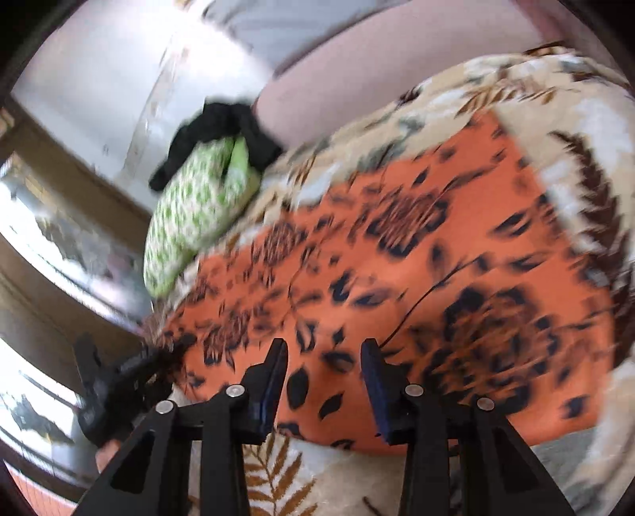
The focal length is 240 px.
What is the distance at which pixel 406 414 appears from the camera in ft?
0.224

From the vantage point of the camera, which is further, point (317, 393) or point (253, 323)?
point (253, 323)

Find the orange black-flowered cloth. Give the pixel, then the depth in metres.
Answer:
(417, 254), 0.155 metres

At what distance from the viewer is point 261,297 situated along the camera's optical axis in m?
0.256

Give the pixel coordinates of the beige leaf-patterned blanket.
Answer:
[587, 119]

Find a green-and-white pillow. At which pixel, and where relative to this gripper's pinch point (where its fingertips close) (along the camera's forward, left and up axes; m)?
(191, 214), offset (0.341, 0.291, 0.179)

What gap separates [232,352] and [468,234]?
22.5 centimetres

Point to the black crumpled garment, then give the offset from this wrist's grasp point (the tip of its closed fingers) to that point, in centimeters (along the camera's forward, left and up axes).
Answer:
[222,119], offset (33.5, 24.3, 42.6)

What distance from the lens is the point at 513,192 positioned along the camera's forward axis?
109 millimetres

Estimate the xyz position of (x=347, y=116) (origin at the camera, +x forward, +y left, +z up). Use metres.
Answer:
(0.375, -0.047, 0.302)

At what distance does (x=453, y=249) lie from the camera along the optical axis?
13.4 centimetres

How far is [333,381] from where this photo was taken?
152 mm

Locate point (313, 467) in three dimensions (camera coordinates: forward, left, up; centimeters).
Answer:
(14.3, 0.6, -14.2)

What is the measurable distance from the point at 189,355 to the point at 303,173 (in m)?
0.343

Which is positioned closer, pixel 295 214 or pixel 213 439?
pixel 213 439

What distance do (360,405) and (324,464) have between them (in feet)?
0.206

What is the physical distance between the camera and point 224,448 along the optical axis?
1.99 inches

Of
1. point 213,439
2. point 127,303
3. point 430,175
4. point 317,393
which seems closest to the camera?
point 213,439

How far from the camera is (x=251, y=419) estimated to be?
0.068 meters

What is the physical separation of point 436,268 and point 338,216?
0.470 feet

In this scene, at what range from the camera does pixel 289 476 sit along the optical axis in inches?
5.83
